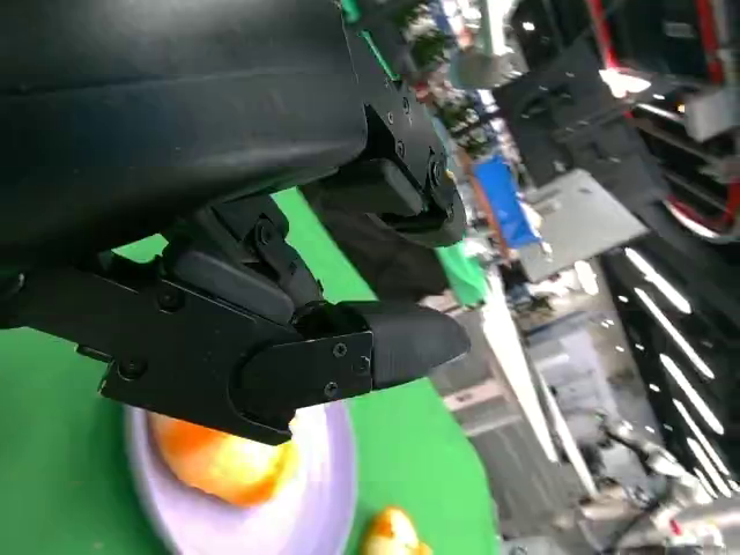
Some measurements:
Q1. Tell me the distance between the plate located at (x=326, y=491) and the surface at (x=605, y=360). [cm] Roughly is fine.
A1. 609

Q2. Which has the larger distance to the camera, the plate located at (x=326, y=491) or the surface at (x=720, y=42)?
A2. surface at (x=720, y=42)

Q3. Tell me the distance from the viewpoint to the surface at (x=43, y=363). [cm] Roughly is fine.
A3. 19

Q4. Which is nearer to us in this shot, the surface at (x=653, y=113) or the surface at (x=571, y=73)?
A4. surface at (x=571, y=73)

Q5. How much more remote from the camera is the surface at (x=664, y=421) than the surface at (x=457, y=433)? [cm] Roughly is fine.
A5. 465

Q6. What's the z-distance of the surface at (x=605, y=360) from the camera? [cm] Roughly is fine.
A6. 562

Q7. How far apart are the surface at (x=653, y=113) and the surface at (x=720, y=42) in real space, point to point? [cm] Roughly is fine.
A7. 142

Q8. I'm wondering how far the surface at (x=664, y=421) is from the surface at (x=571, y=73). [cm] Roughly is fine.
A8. 477

